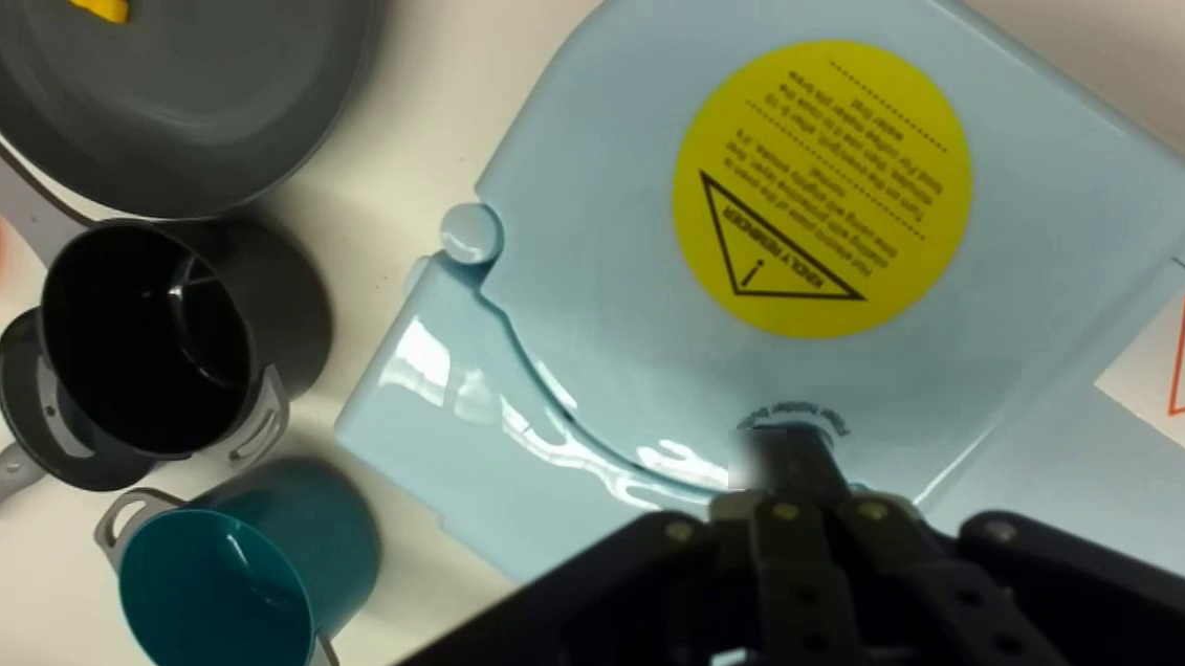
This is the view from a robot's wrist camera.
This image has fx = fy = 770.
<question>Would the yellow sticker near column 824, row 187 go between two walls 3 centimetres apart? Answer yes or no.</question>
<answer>no</answer>
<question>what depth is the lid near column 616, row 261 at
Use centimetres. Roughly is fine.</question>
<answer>18 centimetres</answer>
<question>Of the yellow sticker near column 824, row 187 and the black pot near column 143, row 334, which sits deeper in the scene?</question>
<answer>the black pot</answer>
